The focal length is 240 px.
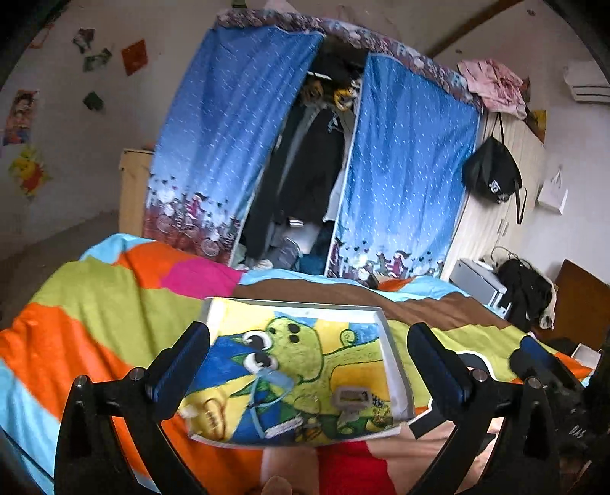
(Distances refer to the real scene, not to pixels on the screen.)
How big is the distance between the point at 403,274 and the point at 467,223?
1.715 feet

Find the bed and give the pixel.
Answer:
(95, 305)

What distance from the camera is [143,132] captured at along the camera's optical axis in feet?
5.508

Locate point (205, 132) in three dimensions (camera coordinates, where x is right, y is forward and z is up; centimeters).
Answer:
(-49.2, 94.8, 60.3)

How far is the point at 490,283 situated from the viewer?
88.5 centimetres

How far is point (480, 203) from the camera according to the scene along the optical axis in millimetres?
1072

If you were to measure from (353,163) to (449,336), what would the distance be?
0.815 m

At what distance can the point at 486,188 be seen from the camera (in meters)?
0.911

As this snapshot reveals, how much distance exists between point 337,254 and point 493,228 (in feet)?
3.387

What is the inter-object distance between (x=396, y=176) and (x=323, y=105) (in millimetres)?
506

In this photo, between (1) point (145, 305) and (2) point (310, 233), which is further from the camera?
(2) point (310, 233)

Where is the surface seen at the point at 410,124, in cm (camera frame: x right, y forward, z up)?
(51.2, 93.6, 65.1)

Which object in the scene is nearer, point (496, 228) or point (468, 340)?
point (468, 340)

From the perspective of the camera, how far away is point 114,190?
1.666 m

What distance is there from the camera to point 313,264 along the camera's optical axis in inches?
55.23

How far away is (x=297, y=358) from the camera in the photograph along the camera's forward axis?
14.99 inches

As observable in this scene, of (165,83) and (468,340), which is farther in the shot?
(165,83)

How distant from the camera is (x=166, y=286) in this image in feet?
1.510
